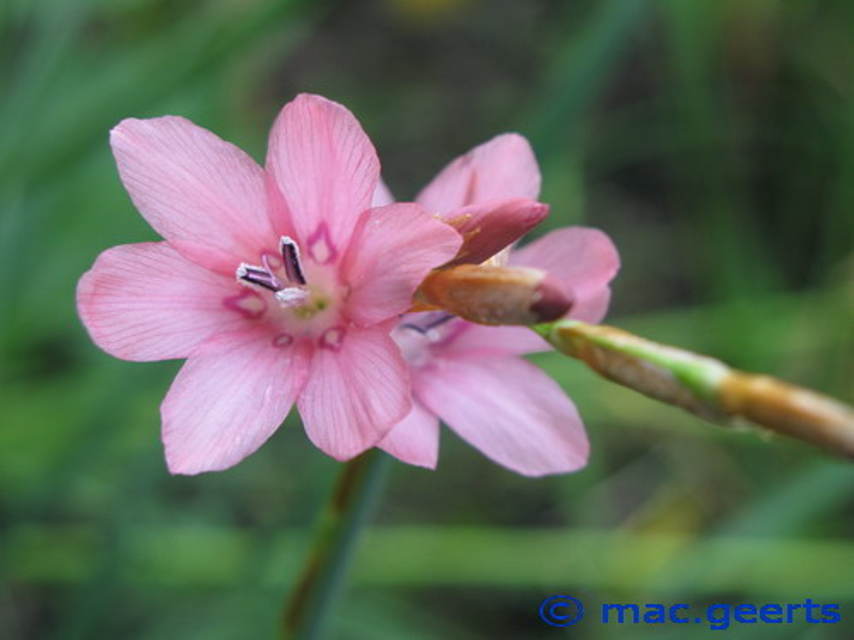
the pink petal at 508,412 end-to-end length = 2 cm.
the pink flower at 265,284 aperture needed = 4 cm.
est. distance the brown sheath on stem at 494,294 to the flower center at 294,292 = 3 cm.
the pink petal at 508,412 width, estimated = 1 cm.
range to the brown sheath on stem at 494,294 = 14 cm.
